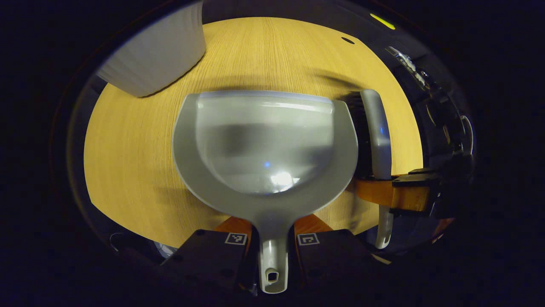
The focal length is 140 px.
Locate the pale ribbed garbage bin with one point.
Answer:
[158,55]

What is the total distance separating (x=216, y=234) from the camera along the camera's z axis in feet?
0.232

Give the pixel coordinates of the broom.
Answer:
[377,136]

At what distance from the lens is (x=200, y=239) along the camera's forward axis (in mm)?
61

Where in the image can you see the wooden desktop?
(136, 157)

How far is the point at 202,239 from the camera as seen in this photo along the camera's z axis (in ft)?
0.202
